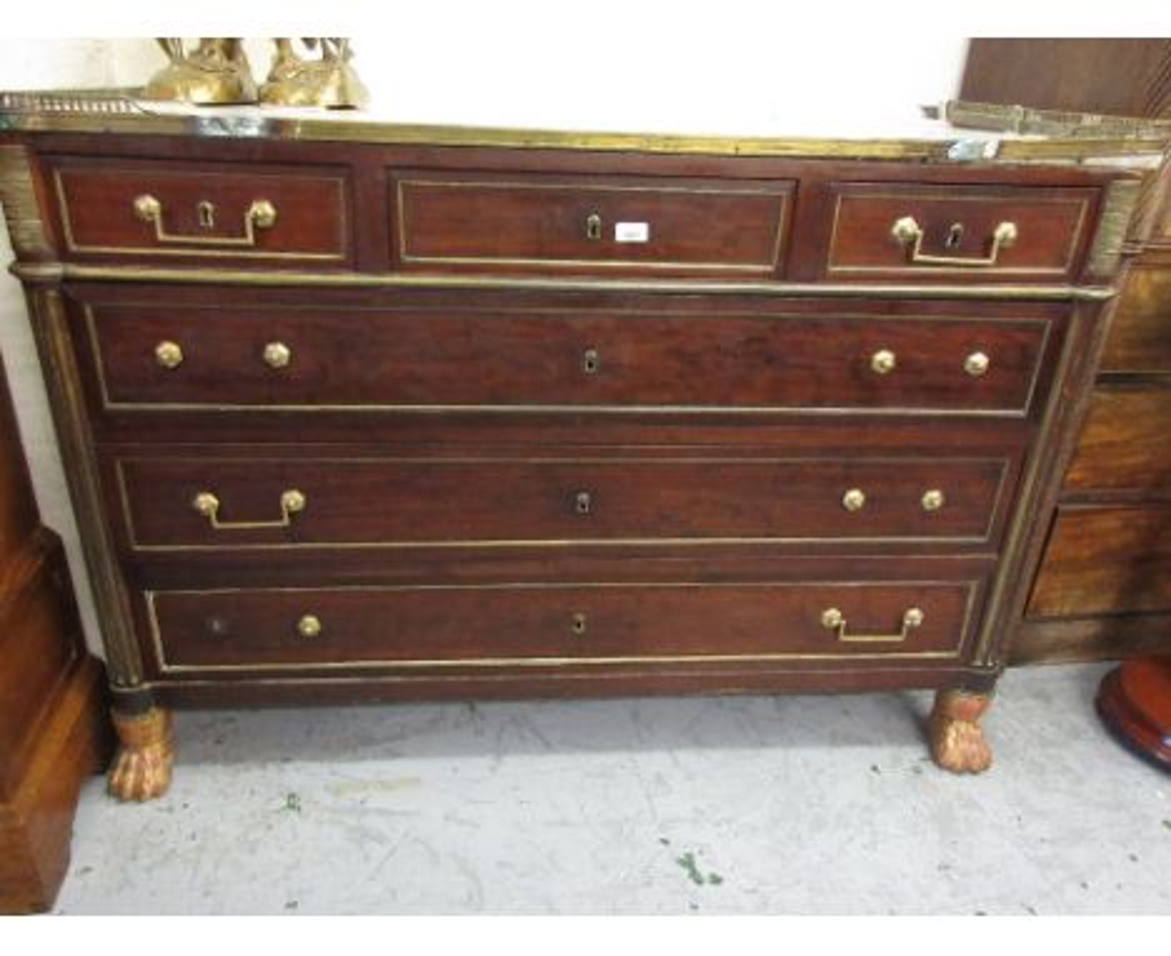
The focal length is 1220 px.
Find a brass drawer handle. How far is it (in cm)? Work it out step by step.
Position in the image: (206, 216)
Opposite edges: (136, 213), (271, 226)
Apparent size = sqrt((271 - 136)^2 + (226 - 213)^2) = 136 px
Physical size: about 14.8 cm
Depth = focal length * physical size / apparent size = 1220 * 14.8 / 136 = 132.8 cm
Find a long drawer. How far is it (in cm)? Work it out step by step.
Position in the image: (561, 356)
Opposite edges: (88, 349), (1042, 364)
Apparent size = sqrt((1042 - 88)^2 + (364 - 349)^2) = 954 px
Physical size: about 112.4 cm
Depth = focal length * physical size / apparent size = 1220 * 112.4 / 954 = 143.7 cm
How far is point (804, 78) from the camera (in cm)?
182.7
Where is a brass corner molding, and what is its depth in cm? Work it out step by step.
Position in the image: (1114, 226)
Opposite edges: (1097, 274), (1129, 181)
Apparent size = sqrt((1129 - 1097)^2 + (274 - 181)^2) = 98 px
Physical size: about 11.4 cm
Depth = focal length * physical size / apparent size = 1220 * 11.4 / 98 = 141.9 cm
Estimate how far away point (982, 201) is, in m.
1.394
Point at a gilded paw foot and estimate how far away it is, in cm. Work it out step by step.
Position in the image: (141, 757)
Opposite edges: (136, 799), (151, 709)
Apparent size = sqrt((151 - 136)^2 + (799 - 709)^2) = 91 px
Physical size: about 12.3 cm
Depth = focal length * physical size / apparent size = 1220 * 12.3 / 91 = 164.9 cm
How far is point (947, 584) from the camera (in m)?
1.617
